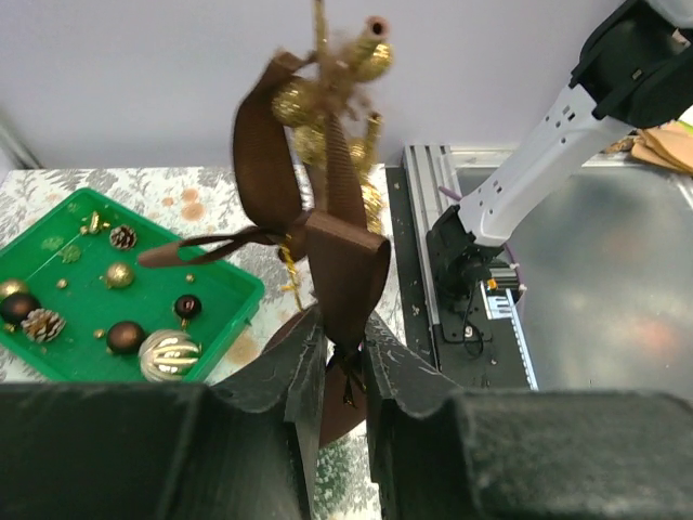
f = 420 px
Query: What's the distance to the green tray at (x=76, y=287) from the camera position?
Result: 0.644 m
Query: Which one is closer up, the pine cone at (x=43, y=323) or point (x=298, y=424)?
Result: point (x=298, y=424)
Query: Distance of point (x=260, y=42) from the lens?
Result: 0.646 m
